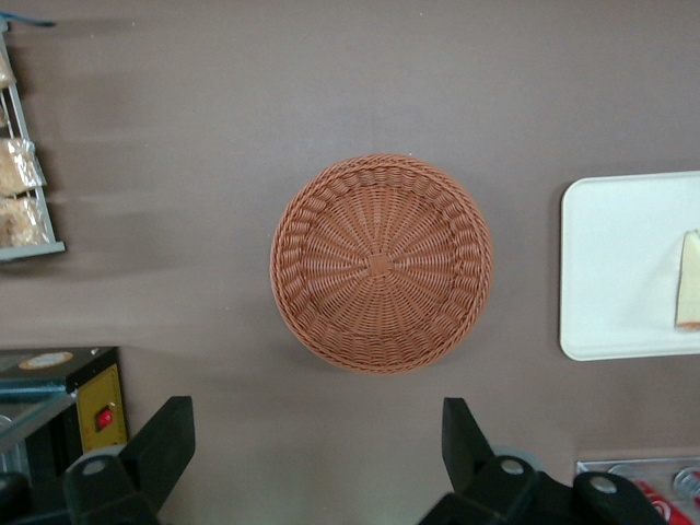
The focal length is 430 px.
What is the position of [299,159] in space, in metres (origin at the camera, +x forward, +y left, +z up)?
(0.589, 0.075, 0.152)

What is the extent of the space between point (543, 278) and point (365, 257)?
0.261m

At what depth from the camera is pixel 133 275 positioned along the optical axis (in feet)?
2.017

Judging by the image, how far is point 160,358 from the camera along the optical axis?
63.4cm

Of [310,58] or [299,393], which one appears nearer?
[310,58]

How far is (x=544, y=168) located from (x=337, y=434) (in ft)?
1.626

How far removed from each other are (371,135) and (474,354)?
0.353m

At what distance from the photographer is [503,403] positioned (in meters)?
0.645

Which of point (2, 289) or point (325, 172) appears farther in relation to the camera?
point (2, 289)

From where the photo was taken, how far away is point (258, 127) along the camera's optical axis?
0.583 meters

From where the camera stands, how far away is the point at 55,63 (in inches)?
22.51

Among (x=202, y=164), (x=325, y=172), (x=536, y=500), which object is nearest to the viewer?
(x=536, y=500)

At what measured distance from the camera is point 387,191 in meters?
0.581

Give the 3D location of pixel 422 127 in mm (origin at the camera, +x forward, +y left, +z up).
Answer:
(583, -96, 194)

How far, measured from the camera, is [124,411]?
646mm

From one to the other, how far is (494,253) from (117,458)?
57.2 centimetres

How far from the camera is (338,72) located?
57.2 cm

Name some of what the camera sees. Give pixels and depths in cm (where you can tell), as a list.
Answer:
- sandwich (689, 280)
- basket (380, 264): 60.1 cm
